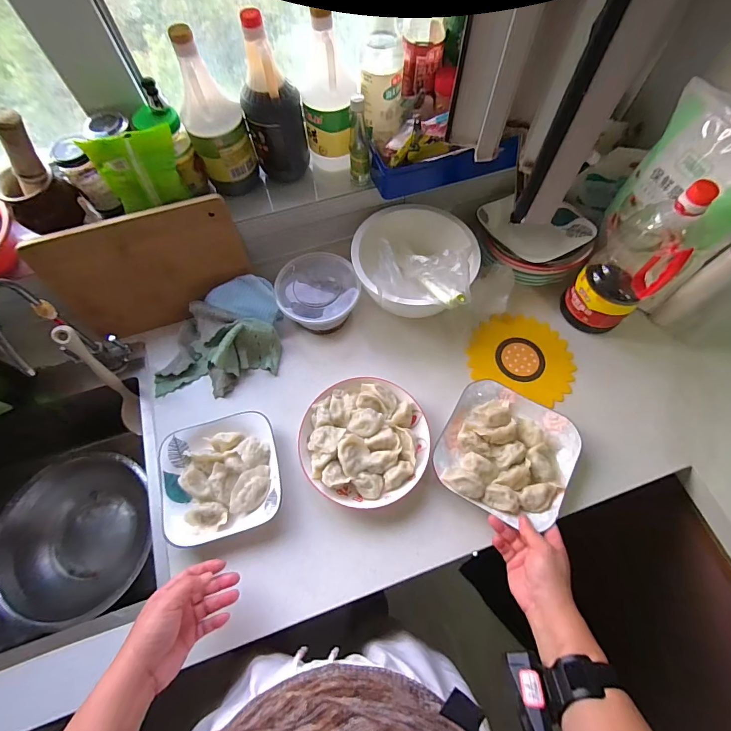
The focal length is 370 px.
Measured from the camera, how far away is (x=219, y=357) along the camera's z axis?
0.61 meters

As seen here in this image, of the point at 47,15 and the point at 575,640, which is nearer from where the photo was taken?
the point at 575,640

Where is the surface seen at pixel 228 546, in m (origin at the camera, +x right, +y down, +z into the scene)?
(-0.196, 0.259, 0.535)

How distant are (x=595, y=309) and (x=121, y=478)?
958 mm

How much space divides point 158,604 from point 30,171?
22.79 inches

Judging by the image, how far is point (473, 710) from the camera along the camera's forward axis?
34.8 cm

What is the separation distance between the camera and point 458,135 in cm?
19.5

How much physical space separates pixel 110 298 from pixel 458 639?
50.38 inches

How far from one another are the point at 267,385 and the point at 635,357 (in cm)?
66.4

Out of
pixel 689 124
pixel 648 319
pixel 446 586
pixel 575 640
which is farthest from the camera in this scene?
pixel 446 586

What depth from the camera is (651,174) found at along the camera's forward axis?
57.3 cm

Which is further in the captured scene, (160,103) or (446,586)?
(446,586)

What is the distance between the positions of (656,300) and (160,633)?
868 millimetres

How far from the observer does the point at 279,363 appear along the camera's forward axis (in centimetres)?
65.9

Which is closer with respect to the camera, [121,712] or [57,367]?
[121,712]

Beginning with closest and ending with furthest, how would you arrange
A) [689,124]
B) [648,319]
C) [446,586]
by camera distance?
1. [689,124]
2. [648,319]
3. [446,586]

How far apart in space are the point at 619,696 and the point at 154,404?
0.71 meters

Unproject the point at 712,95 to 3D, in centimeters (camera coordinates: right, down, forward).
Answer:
(46.6, -36.2, 49.3)

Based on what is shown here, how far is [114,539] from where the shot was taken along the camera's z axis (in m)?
0.72

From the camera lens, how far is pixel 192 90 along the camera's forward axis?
48.0cm

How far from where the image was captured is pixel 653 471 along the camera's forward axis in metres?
0.61

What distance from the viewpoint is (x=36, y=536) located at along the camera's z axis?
0.70m

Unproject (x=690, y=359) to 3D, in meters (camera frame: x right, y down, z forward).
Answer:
(0.577, -0.010, 0.658)
